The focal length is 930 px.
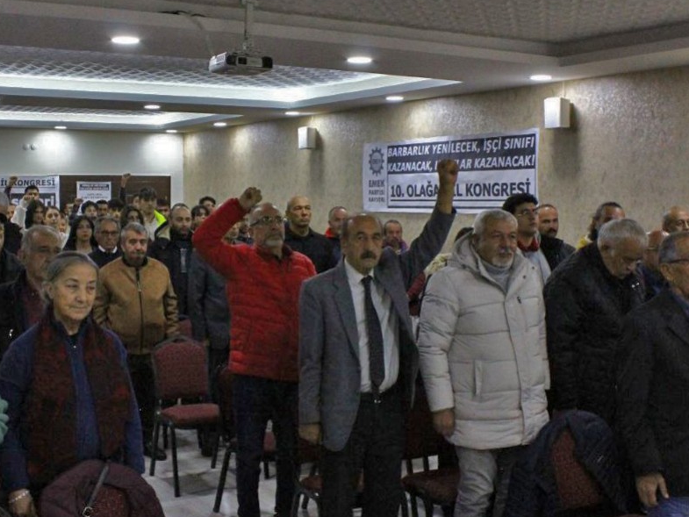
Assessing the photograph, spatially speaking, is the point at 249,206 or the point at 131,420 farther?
the point at 249,206

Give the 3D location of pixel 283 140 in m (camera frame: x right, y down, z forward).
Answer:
(-0.85, -1.63, 12.82)

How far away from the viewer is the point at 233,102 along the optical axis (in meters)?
10.8

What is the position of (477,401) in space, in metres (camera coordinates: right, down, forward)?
(0.51, 0.55, 3.60)

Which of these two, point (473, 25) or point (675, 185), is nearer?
point (473, 25)

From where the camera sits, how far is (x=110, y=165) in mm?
15381

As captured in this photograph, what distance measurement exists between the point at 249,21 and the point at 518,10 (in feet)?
5.67

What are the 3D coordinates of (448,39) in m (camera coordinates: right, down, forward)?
(0.76, -1.61, 6.85)

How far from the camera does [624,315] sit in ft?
12.5

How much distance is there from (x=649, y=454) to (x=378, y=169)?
26.9 ft

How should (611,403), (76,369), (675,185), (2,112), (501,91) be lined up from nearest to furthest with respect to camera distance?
1. (76,369)
2. (611,403)
3. (675,185)
4. (501,91)
5. (2,112)

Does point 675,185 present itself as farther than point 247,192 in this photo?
Yes

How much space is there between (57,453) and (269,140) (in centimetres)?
1059

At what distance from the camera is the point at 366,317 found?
3.68 m

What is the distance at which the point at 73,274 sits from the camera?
289 cm

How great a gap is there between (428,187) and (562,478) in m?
7.19

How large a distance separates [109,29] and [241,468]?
2.96 meters

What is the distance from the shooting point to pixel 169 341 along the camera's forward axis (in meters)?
5.50

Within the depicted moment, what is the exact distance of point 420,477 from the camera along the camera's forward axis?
3937 millimetres

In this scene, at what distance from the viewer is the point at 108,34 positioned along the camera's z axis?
595 centimetres

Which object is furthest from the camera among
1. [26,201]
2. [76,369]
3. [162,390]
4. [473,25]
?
[26,201]

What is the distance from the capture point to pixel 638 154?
7.97m

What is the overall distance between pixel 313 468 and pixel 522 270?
1471 millimetres
